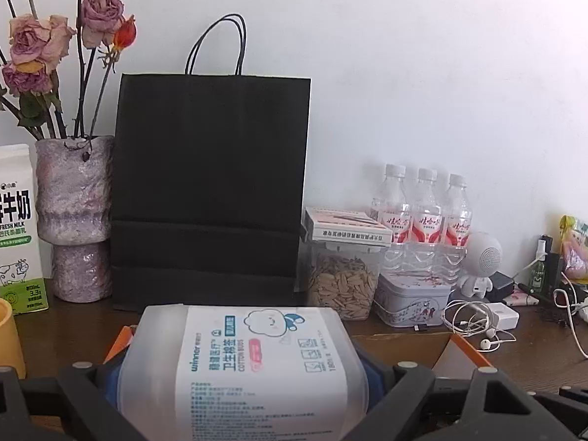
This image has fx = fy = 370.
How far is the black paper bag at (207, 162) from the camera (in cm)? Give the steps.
True span ~ 25.0 cm
Edges: (113, 157), (304, 169)
Span in pixels = sqrt((304 - 113)**2 + (169 - 157)**2) = 191 px
Depth = focal length * true span / span in pixels = 370 * 25.0 / 191 = 48.4 cm
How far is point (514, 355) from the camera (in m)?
0.41
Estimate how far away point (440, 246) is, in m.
0.56
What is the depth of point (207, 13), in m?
0.50
